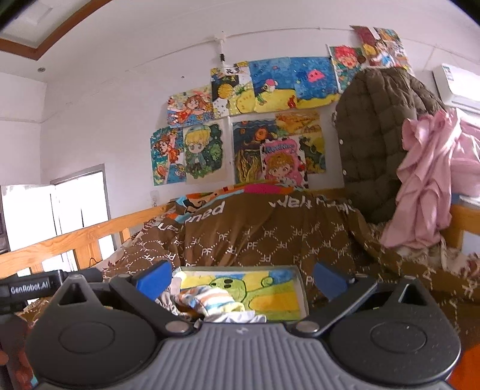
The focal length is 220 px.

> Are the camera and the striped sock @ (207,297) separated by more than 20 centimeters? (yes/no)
Yes
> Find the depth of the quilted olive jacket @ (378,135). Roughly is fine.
The camera is 71 centimeters from the quilted olive jacket @ (378,135).
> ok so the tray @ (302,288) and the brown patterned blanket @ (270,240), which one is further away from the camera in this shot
The brown patterned blanket is further away.
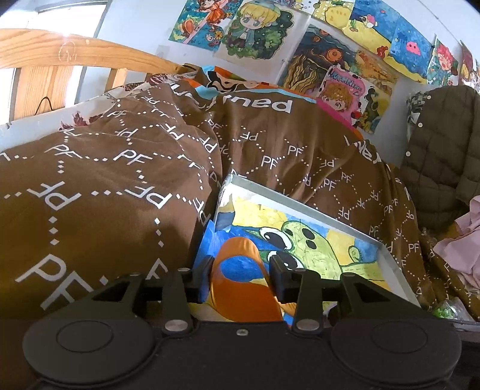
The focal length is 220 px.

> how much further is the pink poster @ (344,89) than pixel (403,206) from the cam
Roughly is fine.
Approximately 34 centimeters.
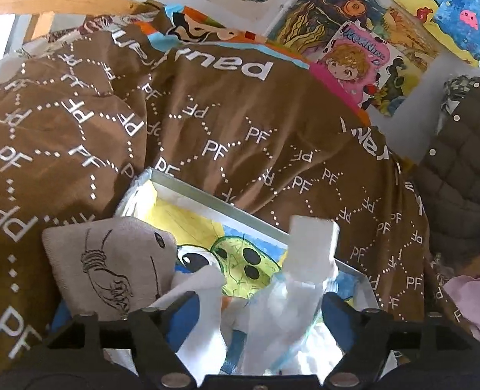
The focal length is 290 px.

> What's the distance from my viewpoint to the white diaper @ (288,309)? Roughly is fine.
14 centimeters from the camera.
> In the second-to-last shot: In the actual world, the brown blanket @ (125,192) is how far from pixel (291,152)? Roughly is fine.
36 centimeters or so.
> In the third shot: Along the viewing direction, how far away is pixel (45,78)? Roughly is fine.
Looks like 27 centimeters.
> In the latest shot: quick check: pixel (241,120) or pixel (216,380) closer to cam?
The closer one is pixel (216,380).
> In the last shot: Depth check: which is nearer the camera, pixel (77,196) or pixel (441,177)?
Pixel (77,196).
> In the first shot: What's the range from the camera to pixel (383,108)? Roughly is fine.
Approximately 65 centimeters.
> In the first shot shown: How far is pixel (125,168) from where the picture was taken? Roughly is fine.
Its depth is about 145 centimeters.
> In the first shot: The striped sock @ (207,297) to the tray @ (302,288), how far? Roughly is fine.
Around 23 centimeters.
